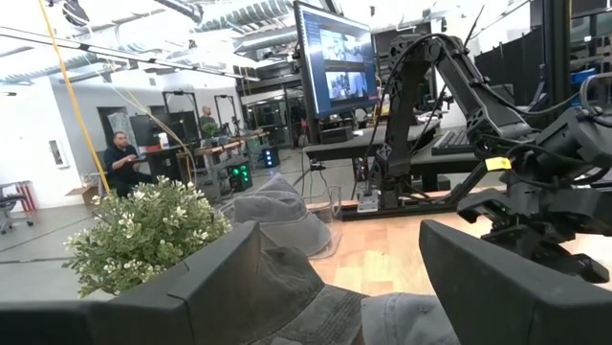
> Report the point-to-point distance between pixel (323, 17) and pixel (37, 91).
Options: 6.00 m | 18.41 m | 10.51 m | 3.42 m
6.00 m
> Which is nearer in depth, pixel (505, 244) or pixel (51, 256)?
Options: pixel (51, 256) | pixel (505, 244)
pixel (505, 244)
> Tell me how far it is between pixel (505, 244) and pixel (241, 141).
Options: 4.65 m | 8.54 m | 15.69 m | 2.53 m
4.65 m
